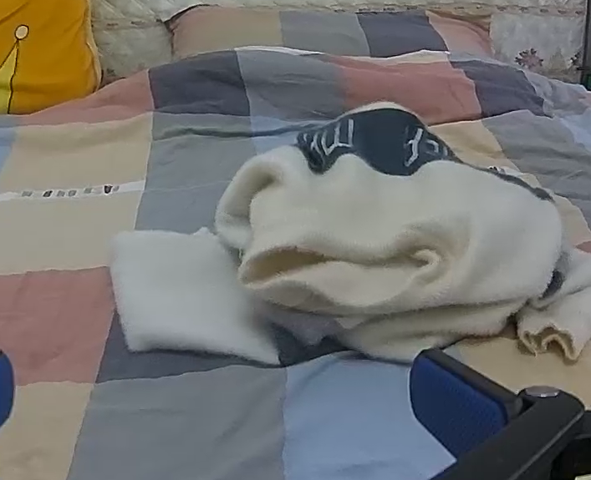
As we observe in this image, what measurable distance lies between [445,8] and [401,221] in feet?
3.386

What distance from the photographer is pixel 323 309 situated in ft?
1.734

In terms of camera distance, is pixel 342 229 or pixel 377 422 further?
pixel 342 229

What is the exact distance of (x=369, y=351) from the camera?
0.545 metres

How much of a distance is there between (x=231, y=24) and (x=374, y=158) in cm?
77.0

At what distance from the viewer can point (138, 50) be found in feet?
4.444

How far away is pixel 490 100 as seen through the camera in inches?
44.31

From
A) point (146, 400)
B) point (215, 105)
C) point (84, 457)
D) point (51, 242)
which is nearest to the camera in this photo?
point (84, 457)

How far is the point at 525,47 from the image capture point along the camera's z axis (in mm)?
1473

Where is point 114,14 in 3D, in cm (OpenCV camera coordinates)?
(-40.8, -51.9, 132.0)

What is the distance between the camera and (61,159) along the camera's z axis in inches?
37.75

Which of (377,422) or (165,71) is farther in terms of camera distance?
(165,71)

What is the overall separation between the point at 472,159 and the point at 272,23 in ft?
1.866

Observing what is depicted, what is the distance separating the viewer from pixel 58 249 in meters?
0.708

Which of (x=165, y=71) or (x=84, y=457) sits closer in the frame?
(x=84, y=457)

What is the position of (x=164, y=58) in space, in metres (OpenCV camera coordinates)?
(-0.298, -0.422, 1.374)

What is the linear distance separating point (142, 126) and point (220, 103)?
5.83 inches

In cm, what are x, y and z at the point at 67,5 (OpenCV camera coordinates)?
(-48.1, -50.6, 120.6)

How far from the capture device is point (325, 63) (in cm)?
111.5

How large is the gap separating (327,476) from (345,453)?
0.027m

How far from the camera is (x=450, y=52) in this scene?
1.259m

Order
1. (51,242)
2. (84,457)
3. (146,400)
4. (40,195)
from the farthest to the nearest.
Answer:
1. (40,195)
2. (51,242)
3. (146,400)
4. (84,457)

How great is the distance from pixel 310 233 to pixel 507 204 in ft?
0.680
